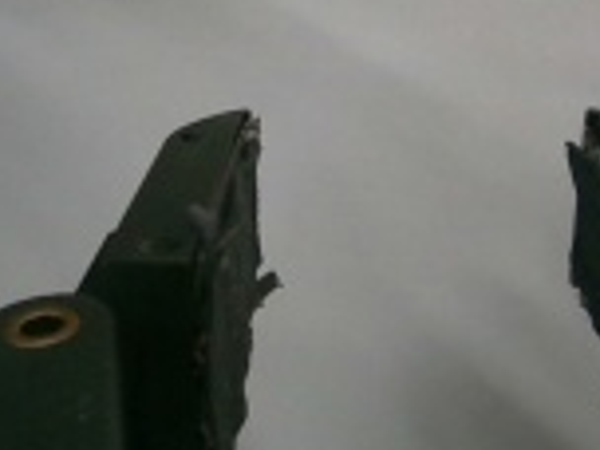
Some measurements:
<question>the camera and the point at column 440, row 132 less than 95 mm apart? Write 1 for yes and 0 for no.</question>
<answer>0</answer>
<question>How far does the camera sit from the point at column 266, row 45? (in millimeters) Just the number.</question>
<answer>189</answer>
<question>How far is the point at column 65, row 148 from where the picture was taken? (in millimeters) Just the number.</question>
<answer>177</answer>
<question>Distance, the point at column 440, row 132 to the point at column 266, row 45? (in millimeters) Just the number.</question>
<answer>46</answer>
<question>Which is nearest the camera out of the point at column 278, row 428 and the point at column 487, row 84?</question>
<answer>point at column 278, row 428</answer>
